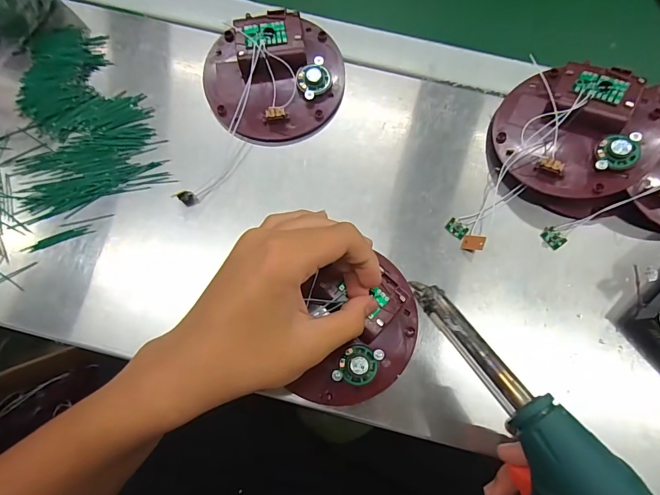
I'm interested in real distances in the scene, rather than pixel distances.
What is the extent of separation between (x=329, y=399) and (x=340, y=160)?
0.640 ft

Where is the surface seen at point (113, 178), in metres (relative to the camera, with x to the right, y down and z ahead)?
(-0.182, -0.057, 0.327)

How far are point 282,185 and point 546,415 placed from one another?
0.809 feet

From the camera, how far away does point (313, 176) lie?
328mm

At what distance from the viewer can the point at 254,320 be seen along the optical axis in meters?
0.202

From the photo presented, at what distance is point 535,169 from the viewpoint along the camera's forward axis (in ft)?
1.010

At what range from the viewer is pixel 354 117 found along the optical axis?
34.2 cm

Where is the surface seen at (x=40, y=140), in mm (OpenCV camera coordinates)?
(-249, -92, 338)

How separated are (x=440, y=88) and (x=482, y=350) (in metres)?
0.245

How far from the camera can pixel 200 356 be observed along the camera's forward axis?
20.6cm

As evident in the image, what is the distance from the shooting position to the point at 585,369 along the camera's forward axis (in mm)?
282

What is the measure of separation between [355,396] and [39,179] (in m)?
0.319

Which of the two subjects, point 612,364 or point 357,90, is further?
point 357,90

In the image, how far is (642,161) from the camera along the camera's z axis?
29.4 cm

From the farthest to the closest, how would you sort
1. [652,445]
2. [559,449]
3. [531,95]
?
[531,95] → [652,445] → [559,449]

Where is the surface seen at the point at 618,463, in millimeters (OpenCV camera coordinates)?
(136, 102, 170)

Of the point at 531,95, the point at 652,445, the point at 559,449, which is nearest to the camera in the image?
the point at 559,449

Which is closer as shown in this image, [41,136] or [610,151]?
[610,151]

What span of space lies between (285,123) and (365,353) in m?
0.204

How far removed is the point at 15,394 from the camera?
2.205 ft

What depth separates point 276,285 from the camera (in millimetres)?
204

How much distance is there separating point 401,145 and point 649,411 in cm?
28.2

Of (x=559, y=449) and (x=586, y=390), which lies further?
(x=586, y=390)
